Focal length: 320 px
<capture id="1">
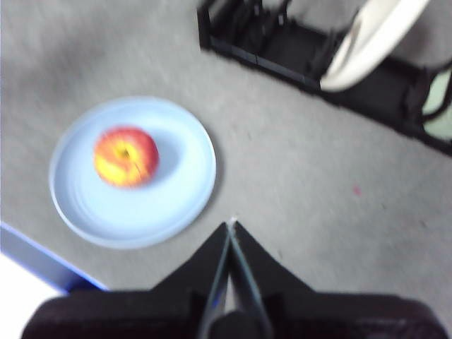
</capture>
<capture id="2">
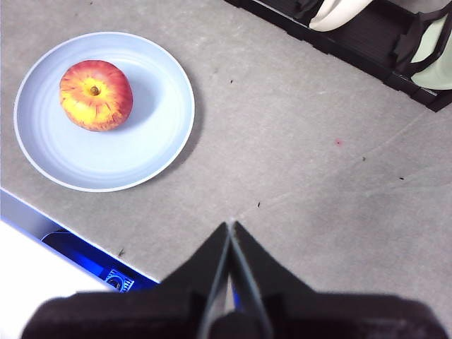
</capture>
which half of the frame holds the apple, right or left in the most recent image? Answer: left
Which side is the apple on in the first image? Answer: left
